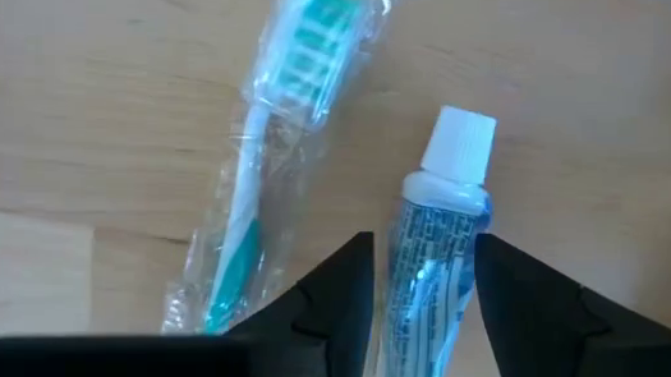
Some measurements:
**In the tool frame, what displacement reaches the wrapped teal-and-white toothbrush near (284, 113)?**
3.9 centimetres to the left / 3.4 centimetres up / 1.5 centimetres forward

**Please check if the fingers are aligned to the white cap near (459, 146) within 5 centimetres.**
Yes

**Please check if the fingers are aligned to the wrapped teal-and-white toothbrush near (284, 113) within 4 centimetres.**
No

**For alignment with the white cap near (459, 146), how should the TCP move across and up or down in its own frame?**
0.7 centimetres to the right / 2.7 centimetres up

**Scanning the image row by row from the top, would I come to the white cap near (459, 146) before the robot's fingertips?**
Yes

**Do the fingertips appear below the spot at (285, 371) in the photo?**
No

